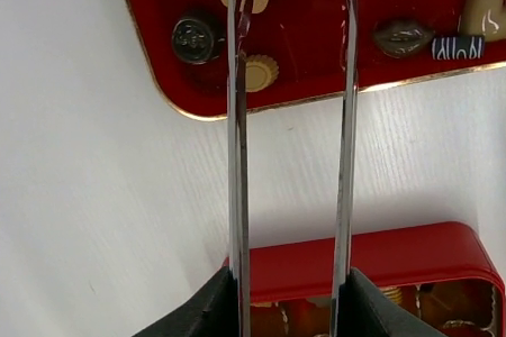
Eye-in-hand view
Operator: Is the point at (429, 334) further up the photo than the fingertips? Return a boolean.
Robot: False.
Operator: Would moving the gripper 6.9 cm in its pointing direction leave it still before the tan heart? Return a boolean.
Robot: True
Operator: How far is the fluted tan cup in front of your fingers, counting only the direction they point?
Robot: The fluted tan cup: 13.3 cm.
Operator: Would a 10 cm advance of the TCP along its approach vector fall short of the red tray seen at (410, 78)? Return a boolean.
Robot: True
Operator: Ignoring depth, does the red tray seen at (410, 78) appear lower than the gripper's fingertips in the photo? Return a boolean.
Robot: False.
